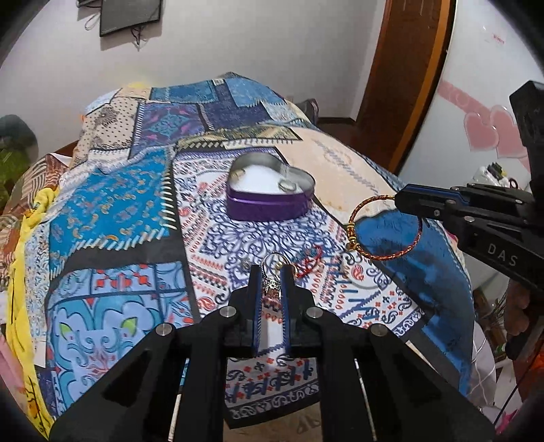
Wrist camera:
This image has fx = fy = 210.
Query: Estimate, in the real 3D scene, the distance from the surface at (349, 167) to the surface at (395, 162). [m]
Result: 1.026 m
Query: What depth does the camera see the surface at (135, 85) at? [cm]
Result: 93.5 cm
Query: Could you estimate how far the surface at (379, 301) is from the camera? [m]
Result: 0.148 m
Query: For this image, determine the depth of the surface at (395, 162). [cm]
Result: 110.3 cm
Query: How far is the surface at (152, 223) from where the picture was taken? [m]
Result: 0.198 m
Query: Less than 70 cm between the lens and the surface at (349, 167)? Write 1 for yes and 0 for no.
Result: 1
